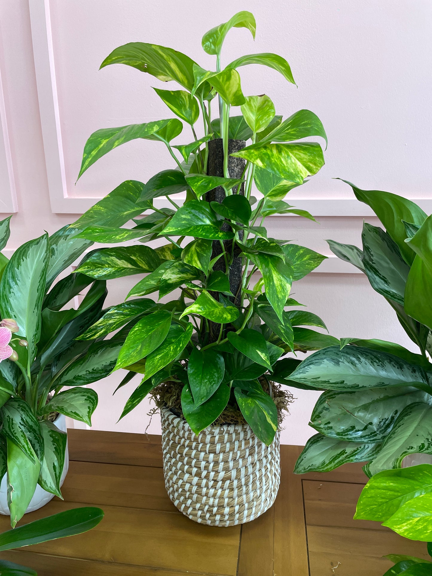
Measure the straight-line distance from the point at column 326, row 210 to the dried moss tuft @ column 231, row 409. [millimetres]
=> About 574 mm.
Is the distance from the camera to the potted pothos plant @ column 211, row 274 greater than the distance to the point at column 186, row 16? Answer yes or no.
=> No.
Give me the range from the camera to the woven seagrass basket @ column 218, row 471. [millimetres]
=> It's roughly 941 mm from the lens.
